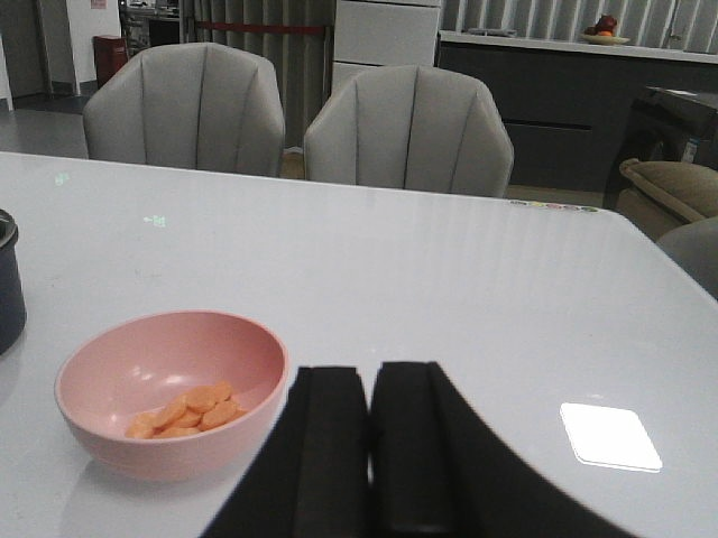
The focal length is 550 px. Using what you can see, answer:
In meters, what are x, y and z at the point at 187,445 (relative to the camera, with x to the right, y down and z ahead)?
(-0.086, 0.097, 0.284)

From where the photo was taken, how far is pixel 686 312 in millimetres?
585

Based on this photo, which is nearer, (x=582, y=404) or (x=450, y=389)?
(x=450, y=389)

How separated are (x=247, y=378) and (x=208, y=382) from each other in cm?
2.7

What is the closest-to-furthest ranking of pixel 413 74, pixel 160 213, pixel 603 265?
pixel 603 265
pixel 160 213
pixel 413 74

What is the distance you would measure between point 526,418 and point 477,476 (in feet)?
1.182

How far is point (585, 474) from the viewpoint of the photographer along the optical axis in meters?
0.362

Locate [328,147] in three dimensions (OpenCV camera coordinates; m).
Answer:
(-0.064, -0.249, 1.263)

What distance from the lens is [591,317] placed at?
55.9 centimetres

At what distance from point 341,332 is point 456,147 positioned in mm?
883

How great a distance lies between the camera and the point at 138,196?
792mm

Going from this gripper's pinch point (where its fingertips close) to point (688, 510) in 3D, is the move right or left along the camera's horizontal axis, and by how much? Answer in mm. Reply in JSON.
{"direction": "right", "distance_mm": 200}

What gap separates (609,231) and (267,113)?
808 millimetres

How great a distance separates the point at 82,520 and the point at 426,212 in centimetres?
61.4

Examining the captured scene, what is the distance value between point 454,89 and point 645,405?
100.2cm

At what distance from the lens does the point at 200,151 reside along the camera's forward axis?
1.411m

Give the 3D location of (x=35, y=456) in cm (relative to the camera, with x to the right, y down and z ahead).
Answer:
(-19.5, 12.2, 33.9)

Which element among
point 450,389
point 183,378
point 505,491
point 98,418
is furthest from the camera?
point 183,378

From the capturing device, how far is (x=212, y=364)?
388 millimetres

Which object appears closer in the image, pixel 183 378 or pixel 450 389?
pixel 450 389

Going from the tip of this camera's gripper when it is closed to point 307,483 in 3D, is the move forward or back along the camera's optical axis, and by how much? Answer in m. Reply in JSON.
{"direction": "back", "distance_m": 0.040}

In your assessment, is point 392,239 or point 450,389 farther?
point 392,239

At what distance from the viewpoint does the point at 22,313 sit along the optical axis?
45.0cm

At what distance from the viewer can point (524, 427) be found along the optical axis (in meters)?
0.399

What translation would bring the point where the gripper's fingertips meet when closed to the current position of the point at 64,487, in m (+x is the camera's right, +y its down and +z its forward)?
(-0.170, 0.101, 0.204)

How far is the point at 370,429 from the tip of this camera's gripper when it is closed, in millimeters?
21

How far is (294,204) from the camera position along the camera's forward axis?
31.86 inches
